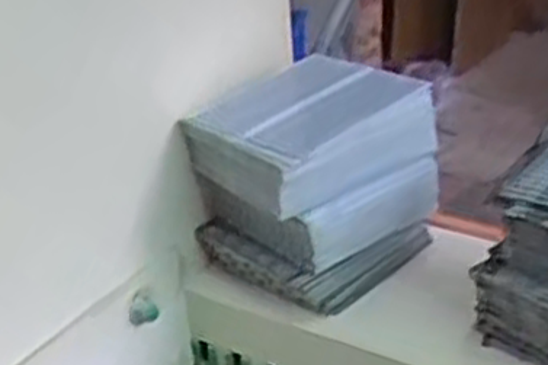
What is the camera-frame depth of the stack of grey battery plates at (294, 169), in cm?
80.4
